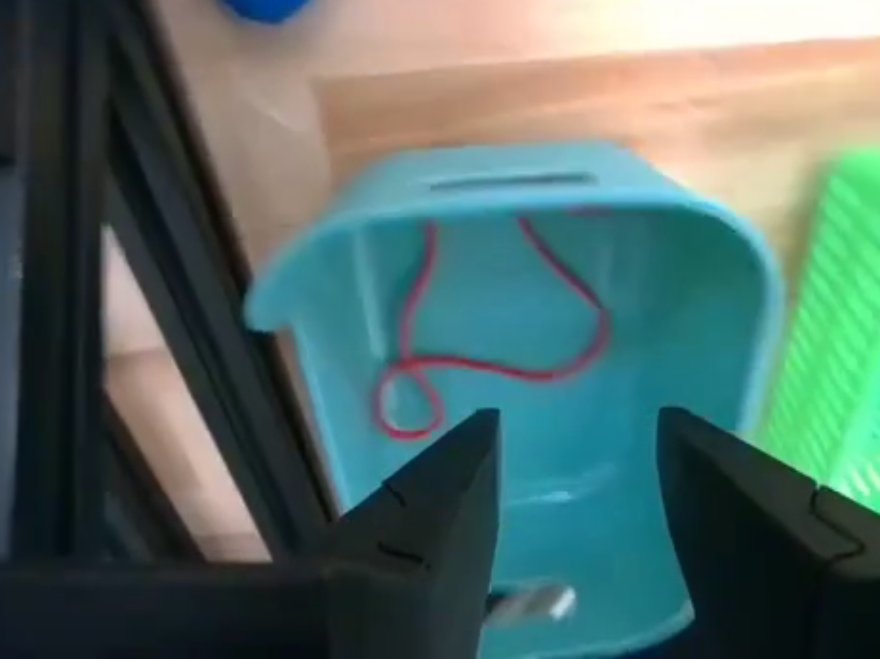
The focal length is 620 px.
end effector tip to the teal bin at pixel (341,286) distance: 8.4 cm
